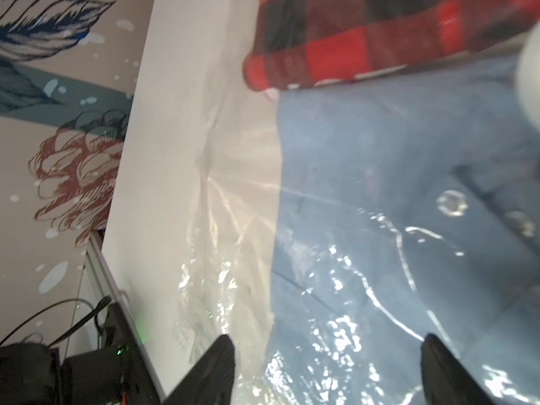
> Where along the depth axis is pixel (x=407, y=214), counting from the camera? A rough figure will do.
Around 13 cm.
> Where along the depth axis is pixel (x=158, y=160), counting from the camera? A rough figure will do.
Around 44 cm.
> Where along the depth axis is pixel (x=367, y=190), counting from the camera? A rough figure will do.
Around 15 cm.
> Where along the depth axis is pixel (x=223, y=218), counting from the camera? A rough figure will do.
Around 30 cm.
